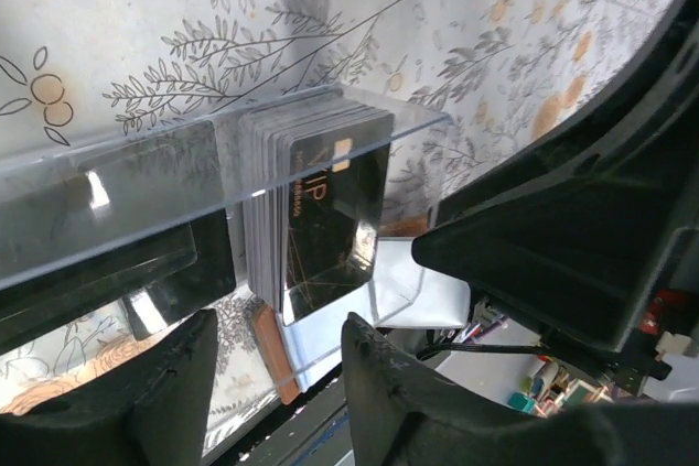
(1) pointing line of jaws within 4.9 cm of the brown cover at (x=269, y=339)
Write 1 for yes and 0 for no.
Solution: 0
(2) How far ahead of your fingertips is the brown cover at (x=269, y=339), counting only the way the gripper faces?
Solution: About 6.0 cm
